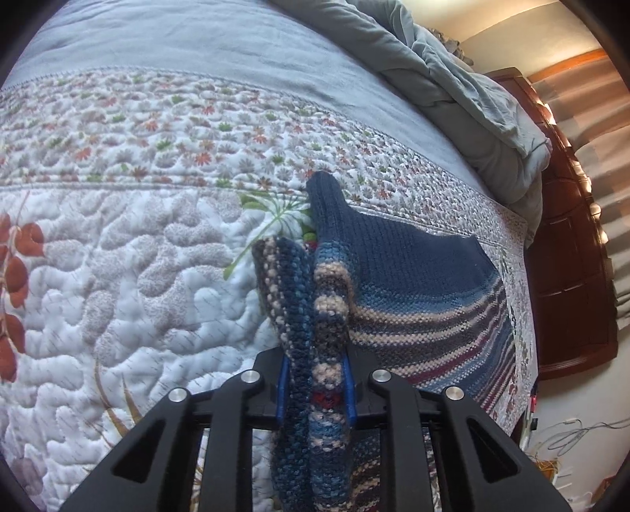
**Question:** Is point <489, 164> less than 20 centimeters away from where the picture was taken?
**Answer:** No.

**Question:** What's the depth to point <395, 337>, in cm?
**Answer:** 16.3 centimeters.

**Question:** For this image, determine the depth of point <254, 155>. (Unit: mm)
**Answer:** 185 millimeters.

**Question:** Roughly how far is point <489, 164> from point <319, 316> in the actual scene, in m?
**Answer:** 0.781 meters.

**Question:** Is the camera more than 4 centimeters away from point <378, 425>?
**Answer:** Yes.

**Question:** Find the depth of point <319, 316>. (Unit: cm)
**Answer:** 11.4 centimeters.

